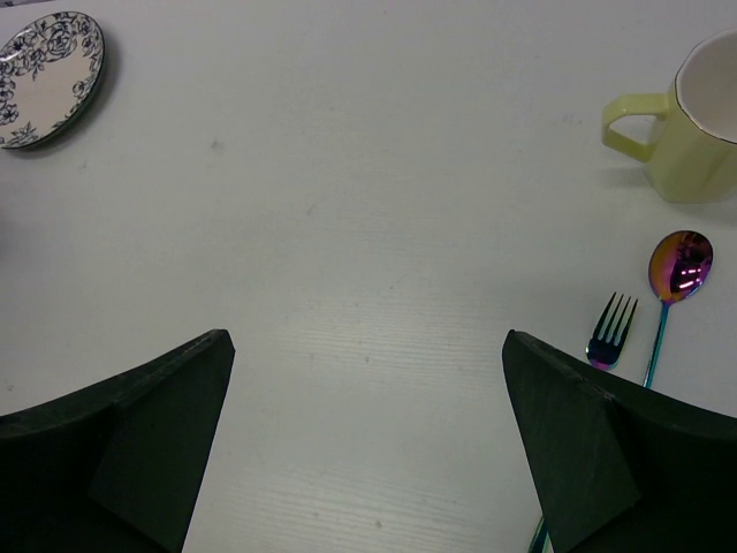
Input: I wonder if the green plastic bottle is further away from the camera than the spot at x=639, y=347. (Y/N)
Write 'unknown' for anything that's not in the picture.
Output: unknown
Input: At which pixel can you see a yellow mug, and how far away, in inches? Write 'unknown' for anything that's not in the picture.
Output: x=697, y=127, 11 in
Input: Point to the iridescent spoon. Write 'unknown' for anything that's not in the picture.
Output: x=681, y=264
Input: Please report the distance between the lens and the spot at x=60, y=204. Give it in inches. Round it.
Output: about 22 in
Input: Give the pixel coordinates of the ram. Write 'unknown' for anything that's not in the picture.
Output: unknown
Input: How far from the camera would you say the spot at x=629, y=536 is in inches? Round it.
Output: about 3 in
